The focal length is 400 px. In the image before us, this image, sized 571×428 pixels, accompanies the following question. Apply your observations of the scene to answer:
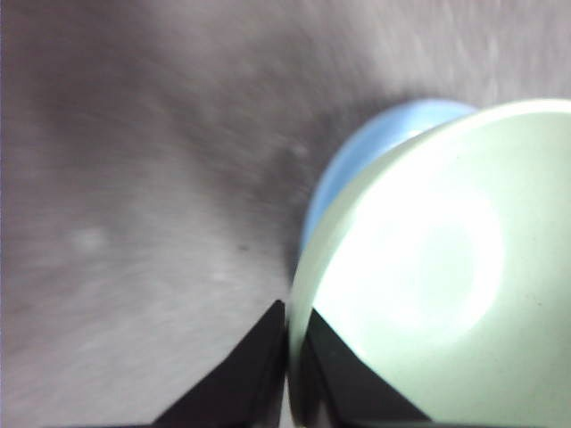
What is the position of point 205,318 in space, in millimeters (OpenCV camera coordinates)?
(-48, 58, 226)

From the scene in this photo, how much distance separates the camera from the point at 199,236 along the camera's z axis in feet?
0.736

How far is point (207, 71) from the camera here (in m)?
0.227

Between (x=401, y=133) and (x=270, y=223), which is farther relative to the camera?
(x=401, y=133)

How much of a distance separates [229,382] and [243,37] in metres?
0.207

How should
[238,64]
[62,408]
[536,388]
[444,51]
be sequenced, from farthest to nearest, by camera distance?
[444,51] → [238,64] → [62,408] → [536,388]

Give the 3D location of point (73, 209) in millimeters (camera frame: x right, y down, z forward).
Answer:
(-108, -2, 201)

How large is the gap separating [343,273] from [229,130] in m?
0.118

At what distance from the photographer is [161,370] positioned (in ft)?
0.712

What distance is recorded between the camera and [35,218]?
0.640 feet

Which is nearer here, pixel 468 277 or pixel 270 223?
pixel 468 277

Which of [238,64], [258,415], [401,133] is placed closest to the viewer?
[258,415]

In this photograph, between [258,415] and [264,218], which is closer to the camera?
[258,415]

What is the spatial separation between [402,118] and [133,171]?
0.528 feet

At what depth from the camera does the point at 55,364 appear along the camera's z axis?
0.198 meters

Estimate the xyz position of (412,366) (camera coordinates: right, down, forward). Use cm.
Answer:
(5.1, 6.5, 17.3)

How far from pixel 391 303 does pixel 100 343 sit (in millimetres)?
146

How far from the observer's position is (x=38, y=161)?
0.196m

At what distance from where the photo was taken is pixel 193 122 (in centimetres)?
22.3

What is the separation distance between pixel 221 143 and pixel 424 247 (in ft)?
0.408

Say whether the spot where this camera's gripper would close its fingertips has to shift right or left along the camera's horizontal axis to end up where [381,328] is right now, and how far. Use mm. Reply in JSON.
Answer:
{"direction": "right", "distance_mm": 36}

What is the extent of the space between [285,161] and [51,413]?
0.583 ft

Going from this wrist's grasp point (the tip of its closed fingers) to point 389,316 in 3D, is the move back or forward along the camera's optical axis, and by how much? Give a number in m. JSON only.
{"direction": "forward", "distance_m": 0.049}

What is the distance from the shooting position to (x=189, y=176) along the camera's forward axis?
22.2cm

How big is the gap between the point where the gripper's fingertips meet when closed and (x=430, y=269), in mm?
78

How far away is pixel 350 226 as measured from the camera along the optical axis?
9.5 cm

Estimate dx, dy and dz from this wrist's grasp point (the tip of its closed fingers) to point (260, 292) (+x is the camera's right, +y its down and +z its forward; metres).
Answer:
(-0.020, 0.016, 0.114)
